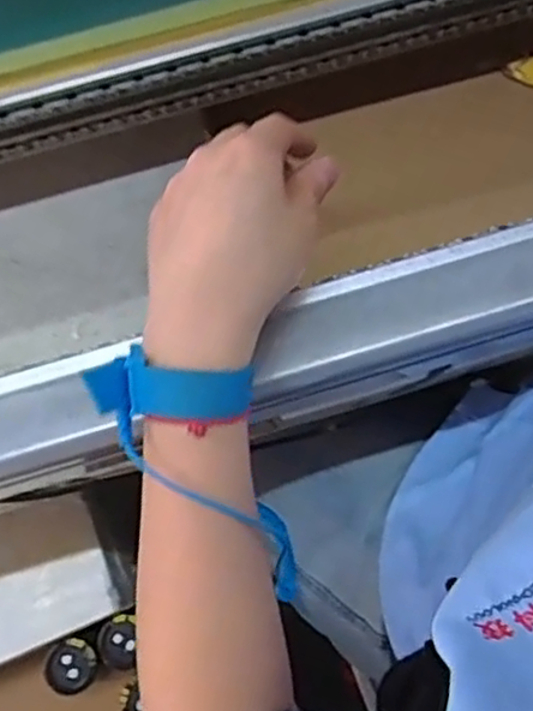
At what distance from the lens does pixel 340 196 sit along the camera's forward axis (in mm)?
504

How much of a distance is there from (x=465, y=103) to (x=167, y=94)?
203 millimetres

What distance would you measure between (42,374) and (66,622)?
10.99 inches

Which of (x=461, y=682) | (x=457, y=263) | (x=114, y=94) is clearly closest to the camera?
(x=461, y=682)

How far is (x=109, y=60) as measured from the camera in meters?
0.416

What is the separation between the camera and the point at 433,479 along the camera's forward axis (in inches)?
20.86

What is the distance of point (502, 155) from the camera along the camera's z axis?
0.509 metres

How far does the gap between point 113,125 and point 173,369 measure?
21.3 centimetres

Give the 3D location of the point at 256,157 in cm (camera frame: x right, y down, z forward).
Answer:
(-0.4, -8.5, 32.9)

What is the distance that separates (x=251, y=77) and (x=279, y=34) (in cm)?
3.5

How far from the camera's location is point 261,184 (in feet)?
1.074

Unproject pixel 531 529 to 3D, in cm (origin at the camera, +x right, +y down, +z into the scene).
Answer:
(10.7, 6.9, 30.9)

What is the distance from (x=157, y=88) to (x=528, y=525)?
0.990 ft

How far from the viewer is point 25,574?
1.976ft

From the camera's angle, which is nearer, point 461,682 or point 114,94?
point 461,682

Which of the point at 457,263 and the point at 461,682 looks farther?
the point at 457,263

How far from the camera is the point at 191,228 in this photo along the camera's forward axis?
31.9cm

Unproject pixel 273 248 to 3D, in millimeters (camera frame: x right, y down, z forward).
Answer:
(3, -46, 326)

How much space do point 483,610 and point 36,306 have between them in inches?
13.62

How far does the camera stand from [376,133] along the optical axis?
503 mm

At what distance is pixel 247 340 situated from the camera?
311 mm

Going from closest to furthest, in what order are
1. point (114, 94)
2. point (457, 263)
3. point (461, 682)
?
point (461, 682) < point (457, 263) < point (114, 94)
